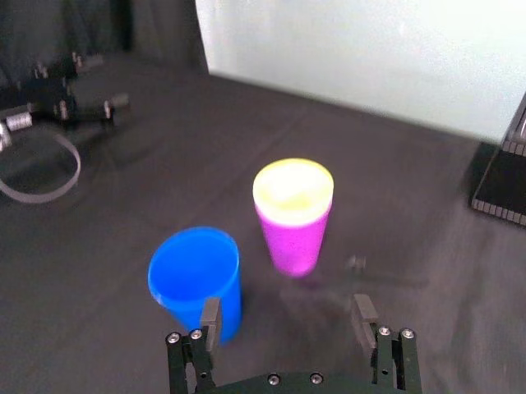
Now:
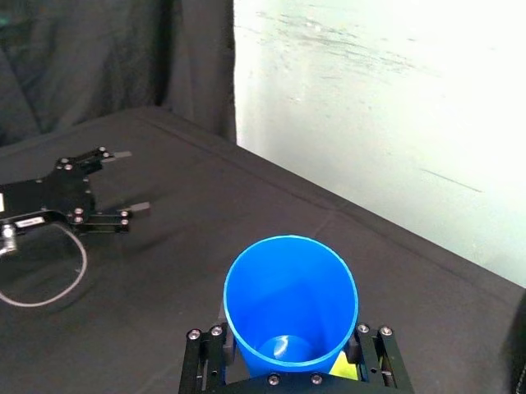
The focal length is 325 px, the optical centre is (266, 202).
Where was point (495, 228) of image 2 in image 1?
[462, 116]
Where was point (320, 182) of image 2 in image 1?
hidden
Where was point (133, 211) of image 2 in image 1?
[115, 105]
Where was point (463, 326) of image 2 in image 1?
[426, 173]
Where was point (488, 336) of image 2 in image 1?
[447, 177]
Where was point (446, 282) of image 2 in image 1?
[411, 145]
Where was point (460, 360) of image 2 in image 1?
[423, 196]
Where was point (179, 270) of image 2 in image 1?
[169, 170]
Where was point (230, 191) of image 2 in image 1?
[207, 107]
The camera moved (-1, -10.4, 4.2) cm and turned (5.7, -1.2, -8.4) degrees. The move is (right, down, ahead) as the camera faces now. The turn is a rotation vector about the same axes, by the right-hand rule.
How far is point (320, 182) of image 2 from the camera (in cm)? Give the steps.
In image 1: hidden, so can't triangulate
Depth ≈ 92.0 cm
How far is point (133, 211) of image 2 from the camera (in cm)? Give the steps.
In image 1: (115, 105)
Lens distortion: small
With the camera's turn undone = (115, 105) rotated by (-5.7, 1.2, 8.4) degrees = (140, 120)
Shift in y = 120 − 211 = -91 px
Pixels from centre = 120 − 202 = -82 px
Depth = (focal length × move down − pixels from centre × move ahead) / shift = (325 × (-10.4) − (-82) × 4.2) / (-91) = (-3380 − (-344.4)) / (-91) = -3035.6 / (-91) = 33.4 cm
